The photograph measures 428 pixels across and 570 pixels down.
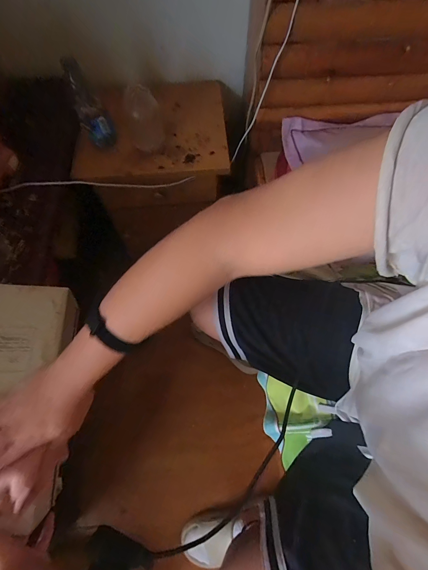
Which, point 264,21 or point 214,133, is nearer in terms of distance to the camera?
point 264,21

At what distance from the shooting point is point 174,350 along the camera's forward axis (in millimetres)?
920

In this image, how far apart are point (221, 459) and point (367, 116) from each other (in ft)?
3.37

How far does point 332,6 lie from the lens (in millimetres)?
475

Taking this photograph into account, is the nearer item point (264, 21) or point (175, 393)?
point (264, 21)

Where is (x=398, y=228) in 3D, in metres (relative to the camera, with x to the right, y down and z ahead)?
(0.128, -0.039, 0.195)

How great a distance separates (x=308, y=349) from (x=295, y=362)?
0.03 metres

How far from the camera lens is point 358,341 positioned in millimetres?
369

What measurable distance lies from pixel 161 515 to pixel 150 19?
4.802 feet

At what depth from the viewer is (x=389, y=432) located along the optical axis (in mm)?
323

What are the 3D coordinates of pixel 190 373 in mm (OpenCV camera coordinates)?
(-76, 289, 917)

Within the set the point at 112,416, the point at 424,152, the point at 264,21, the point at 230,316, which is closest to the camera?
the point at 424,152

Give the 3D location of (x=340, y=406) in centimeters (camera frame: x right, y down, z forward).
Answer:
(20.7, 20.0, 46.1)

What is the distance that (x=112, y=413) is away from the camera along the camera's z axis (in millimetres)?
853

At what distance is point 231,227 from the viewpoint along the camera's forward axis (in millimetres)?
258

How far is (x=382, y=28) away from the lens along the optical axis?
52.8cm

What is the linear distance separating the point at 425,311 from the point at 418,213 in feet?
0.35

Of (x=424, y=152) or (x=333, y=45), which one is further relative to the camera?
(x=333, y=45)

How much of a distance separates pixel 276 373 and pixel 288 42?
645 millimetres

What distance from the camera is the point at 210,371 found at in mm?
915

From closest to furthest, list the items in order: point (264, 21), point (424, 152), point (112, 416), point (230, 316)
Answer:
1. point (424, 152)
2. point (230, 316)
3. point (264, 21)
4. point (112, 416)

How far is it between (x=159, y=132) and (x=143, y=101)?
75mm

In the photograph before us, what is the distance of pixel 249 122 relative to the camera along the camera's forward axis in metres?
0.71
